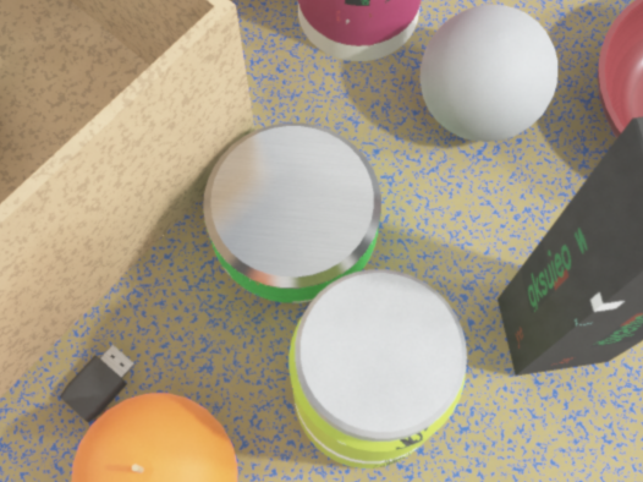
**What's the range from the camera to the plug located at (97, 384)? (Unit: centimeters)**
I'd estimate 38.7 cm.

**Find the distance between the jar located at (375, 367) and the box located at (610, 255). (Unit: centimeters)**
~8.8 cm

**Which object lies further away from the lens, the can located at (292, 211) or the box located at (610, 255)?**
The can is further away.

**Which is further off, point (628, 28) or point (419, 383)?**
It's point (628, 28).

